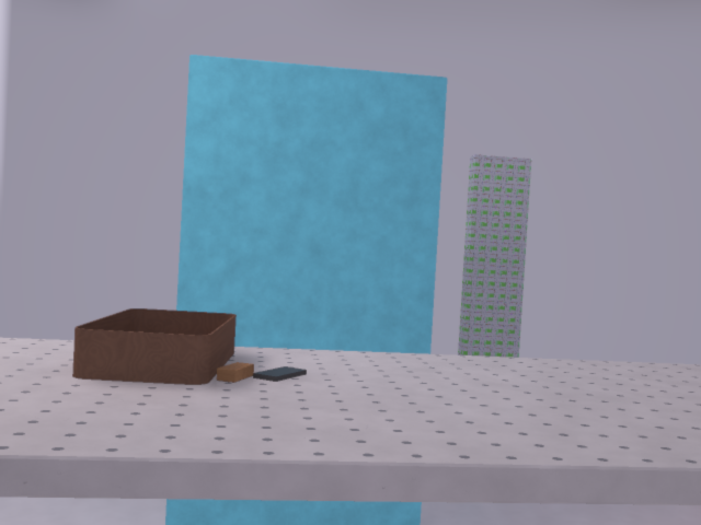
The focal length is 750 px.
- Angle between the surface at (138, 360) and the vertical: 0°
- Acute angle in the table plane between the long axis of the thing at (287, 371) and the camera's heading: 28°
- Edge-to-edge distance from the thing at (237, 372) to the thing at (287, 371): 0.5 cm
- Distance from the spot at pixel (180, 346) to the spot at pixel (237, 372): 7.2 cm
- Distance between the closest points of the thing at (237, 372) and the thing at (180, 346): 0.6 cm
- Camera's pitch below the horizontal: 2°
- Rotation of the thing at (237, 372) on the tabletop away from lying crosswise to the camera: 73°
